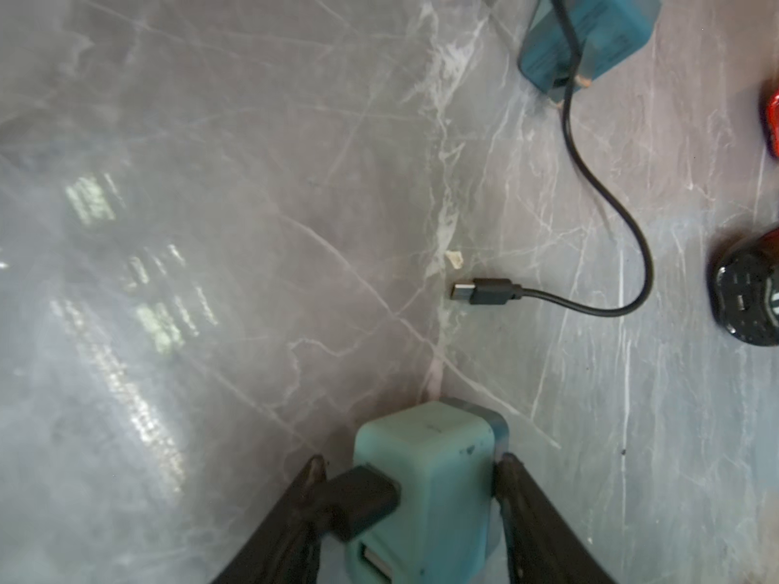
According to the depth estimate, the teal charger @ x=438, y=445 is 8 cm from the camera.
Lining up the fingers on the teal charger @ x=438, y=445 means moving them 1 cm to the right and 2 cm up.
